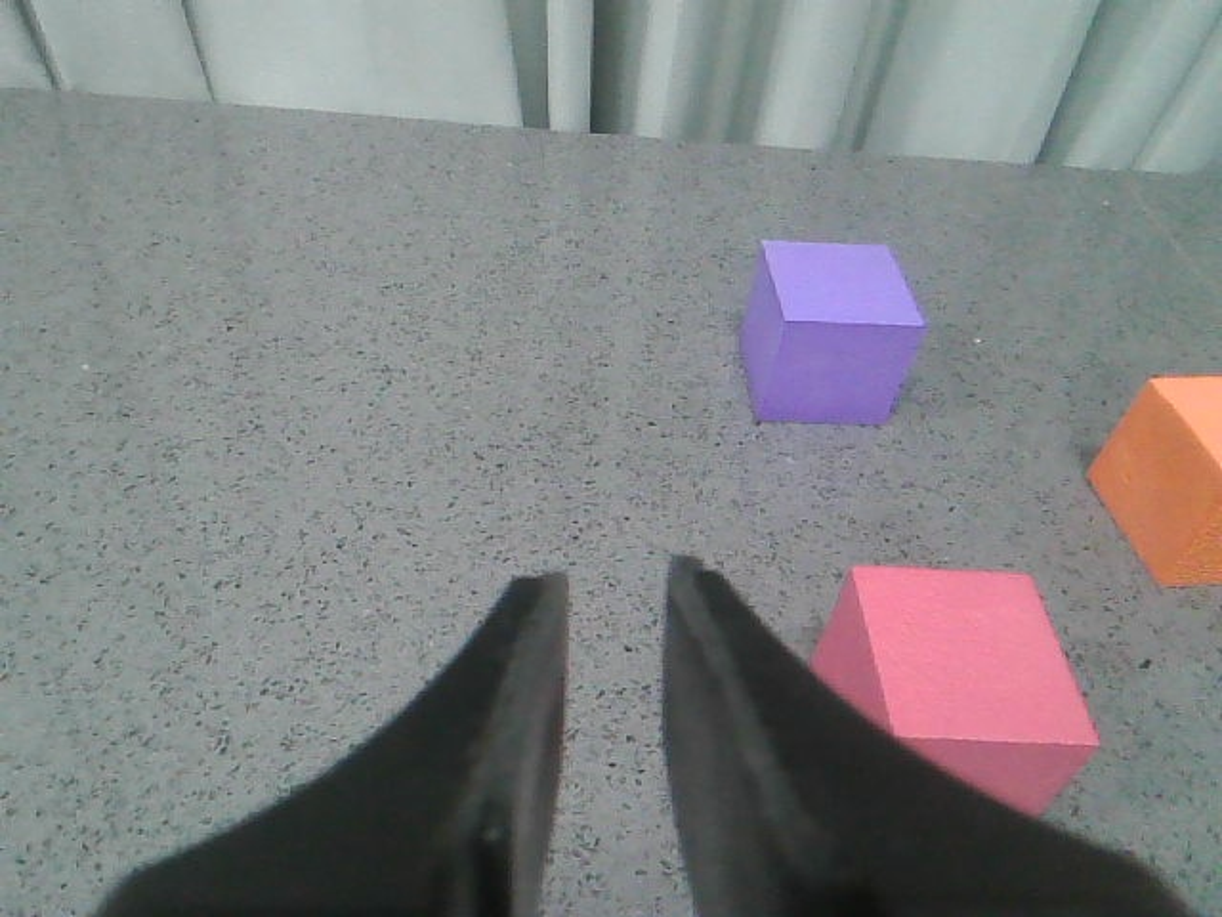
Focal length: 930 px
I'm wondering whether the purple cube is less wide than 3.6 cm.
no
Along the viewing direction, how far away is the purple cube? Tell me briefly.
Estimated at 40 cm.
